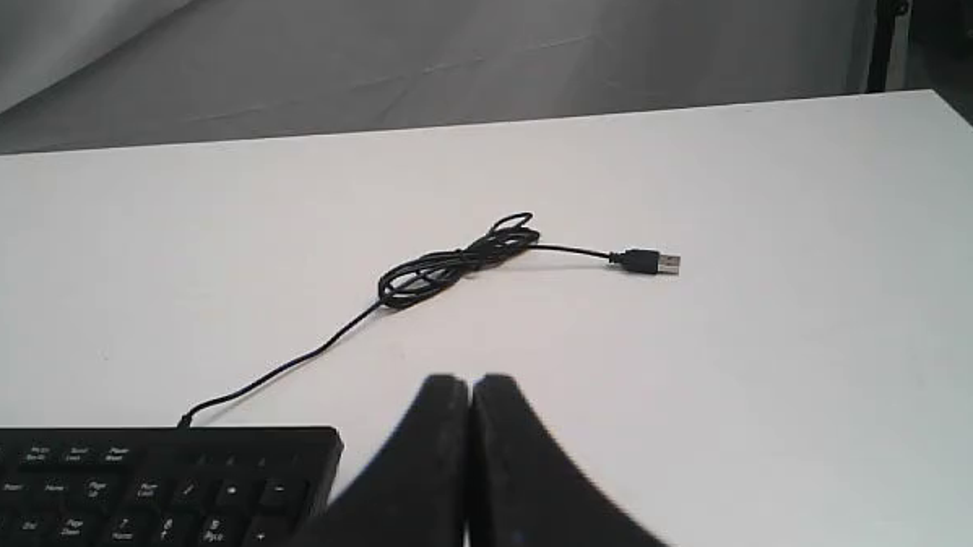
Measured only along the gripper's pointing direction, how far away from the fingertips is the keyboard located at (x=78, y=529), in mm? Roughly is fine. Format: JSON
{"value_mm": 166}
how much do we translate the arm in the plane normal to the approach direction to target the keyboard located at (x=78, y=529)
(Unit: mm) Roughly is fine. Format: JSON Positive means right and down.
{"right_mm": -152, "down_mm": 145}
